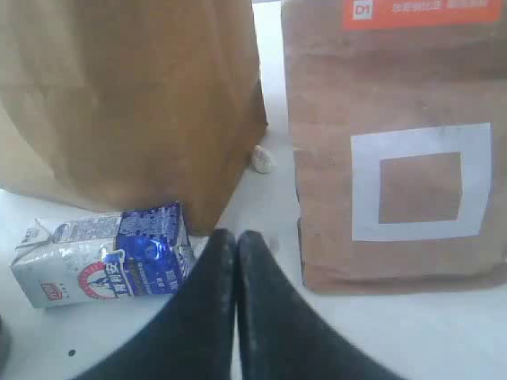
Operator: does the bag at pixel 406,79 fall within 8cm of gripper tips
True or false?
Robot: false
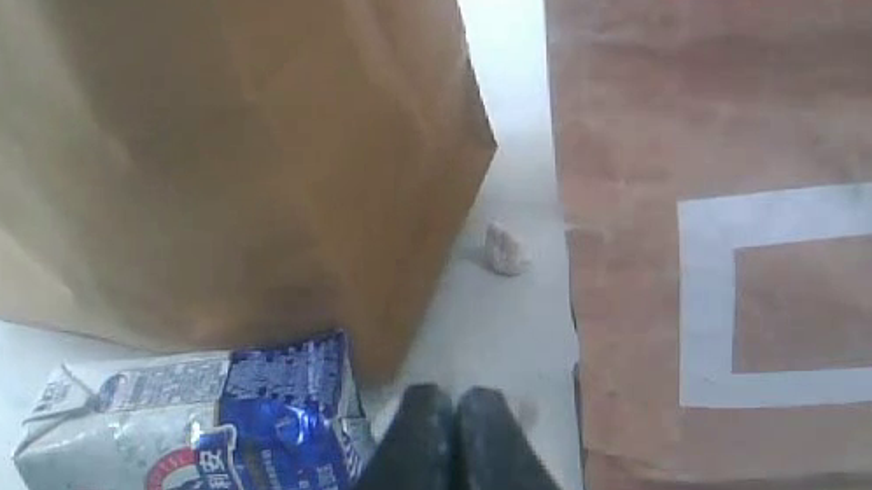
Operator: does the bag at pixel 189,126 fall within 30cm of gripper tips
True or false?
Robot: true
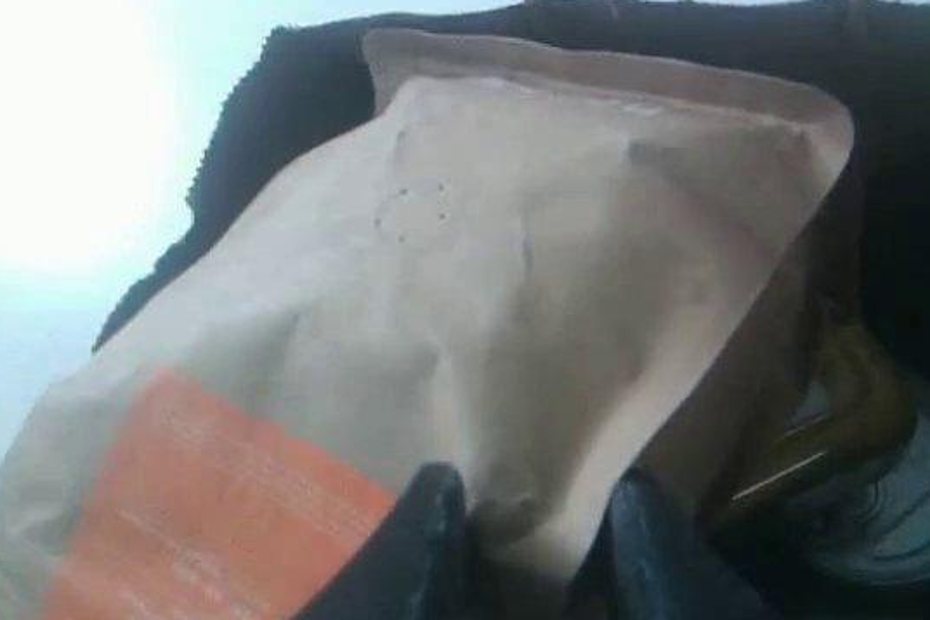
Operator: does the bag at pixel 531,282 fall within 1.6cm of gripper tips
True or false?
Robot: false
